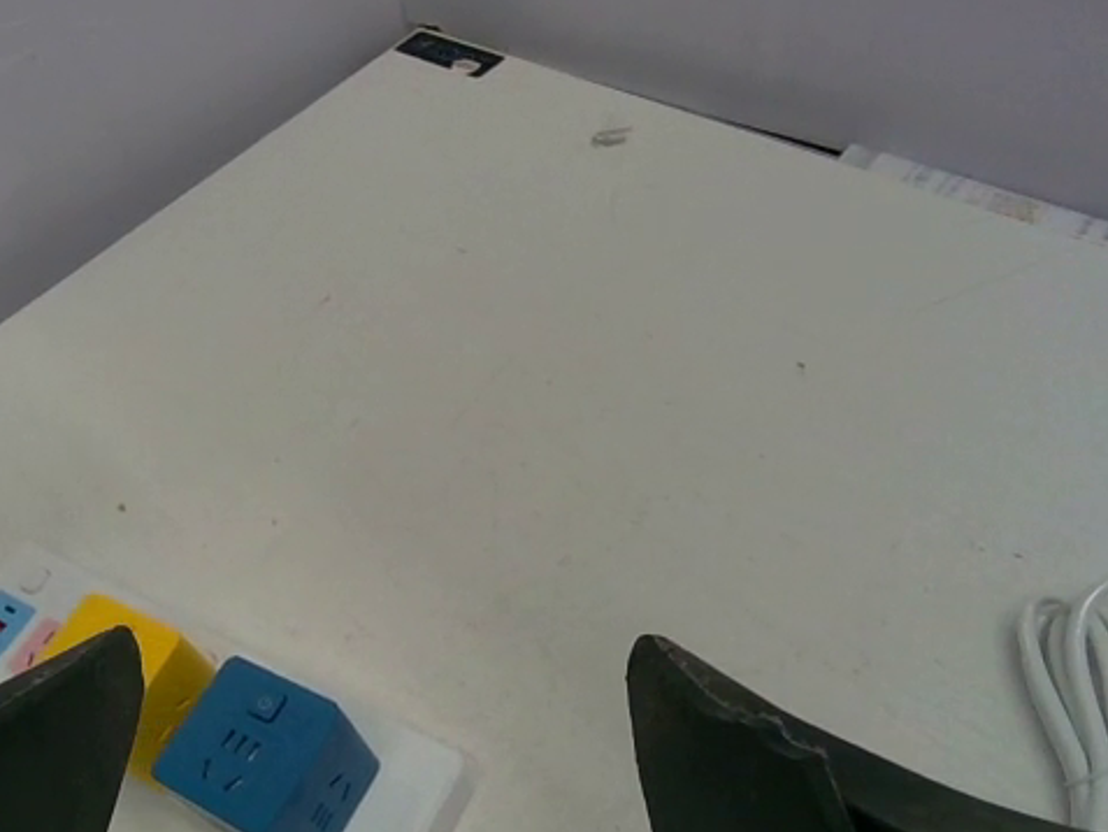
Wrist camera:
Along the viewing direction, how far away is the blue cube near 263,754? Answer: 13.7 inches
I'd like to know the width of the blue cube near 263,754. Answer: 3.1 inches
